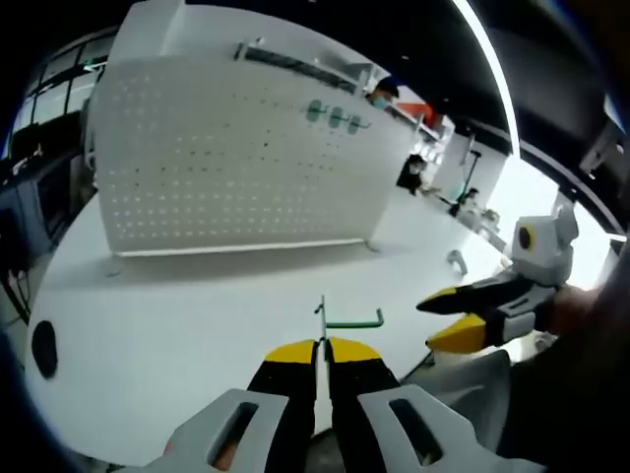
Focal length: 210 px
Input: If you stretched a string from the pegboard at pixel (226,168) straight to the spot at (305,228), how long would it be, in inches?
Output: Around 9.4 inches, point to point.
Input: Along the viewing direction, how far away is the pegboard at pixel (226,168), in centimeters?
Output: 32.8 centimeters or so.
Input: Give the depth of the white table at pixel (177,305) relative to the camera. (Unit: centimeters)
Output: 27.1 centimeters.
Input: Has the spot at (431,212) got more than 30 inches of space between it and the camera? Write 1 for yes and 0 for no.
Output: 1
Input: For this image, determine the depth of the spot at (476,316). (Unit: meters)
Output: It's about 0.126 meters away.
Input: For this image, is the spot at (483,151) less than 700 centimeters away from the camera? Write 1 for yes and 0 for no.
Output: 1
